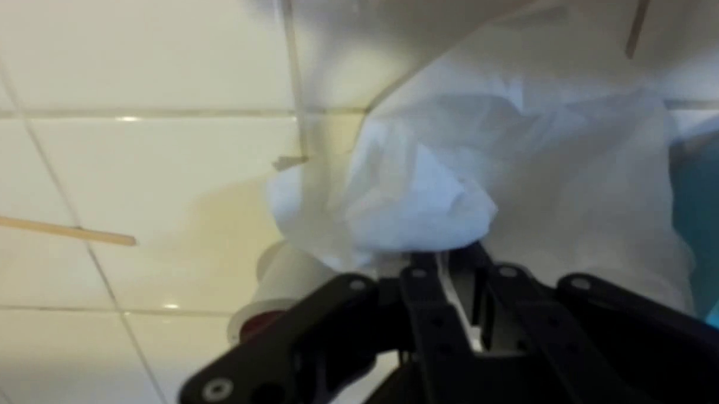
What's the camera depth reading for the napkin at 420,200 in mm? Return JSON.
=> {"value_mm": 139}
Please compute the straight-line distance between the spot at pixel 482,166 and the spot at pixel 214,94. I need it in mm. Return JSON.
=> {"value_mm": 102}
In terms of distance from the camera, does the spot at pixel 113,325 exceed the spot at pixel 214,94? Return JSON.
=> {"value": true}
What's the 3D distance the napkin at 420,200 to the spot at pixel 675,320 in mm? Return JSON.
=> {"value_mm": 73}
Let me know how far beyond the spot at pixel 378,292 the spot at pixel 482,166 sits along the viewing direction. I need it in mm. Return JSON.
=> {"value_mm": 31}
